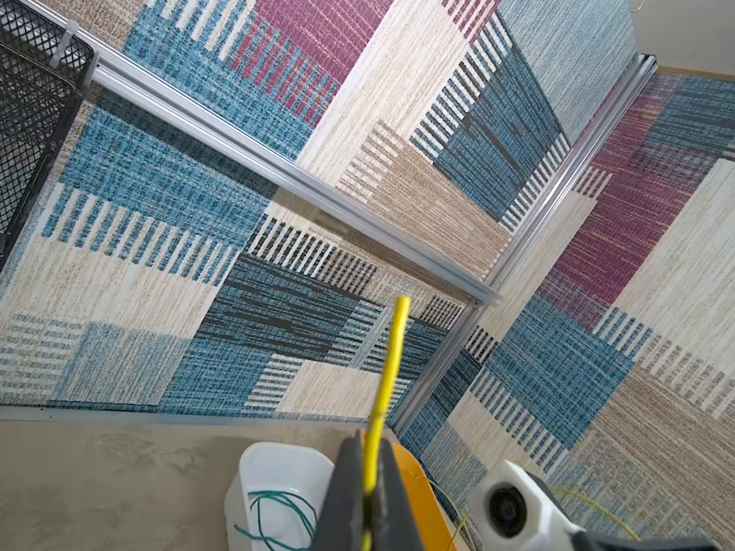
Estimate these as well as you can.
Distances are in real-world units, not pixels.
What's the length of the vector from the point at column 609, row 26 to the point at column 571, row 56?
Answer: 9.9 cm.
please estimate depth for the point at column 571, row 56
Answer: 65.5 cm.
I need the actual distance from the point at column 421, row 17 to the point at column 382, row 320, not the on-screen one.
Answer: 50.0 cm.
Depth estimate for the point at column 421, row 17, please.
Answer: 47.8 cm.
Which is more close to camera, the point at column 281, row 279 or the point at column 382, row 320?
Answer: The point at column 281, row 279.
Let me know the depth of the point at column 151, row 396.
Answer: 57.3 cm.
